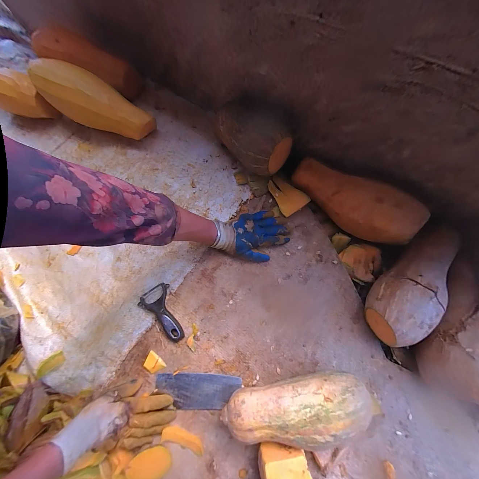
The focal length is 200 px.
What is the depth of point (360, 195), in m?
0.421
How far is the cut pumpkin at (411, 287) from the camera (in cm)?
41.7
